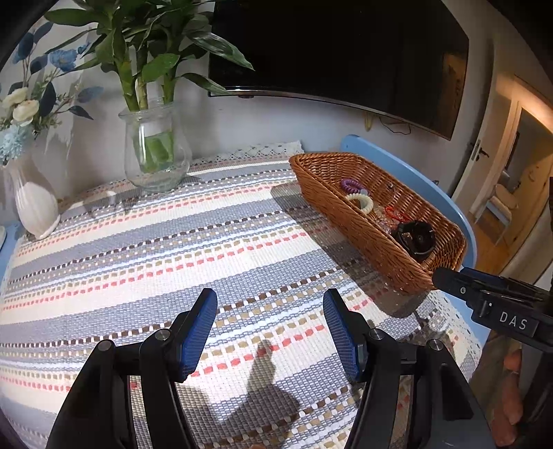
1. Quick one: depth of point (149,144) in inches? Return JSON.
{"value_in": 11.0}
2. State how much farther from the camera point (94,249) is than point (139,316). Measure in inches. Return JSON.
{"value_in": 2.0}
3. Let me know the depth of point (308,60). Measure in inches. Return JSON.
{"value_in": 10.7}
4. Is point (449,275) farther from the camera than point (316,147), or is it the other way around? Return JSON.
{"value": "point (316,147)"}
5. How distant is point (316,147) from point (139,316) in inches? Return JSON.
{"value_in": 21.6}
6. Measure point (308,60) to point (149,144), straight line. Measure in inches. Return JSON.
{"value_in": 11.9}
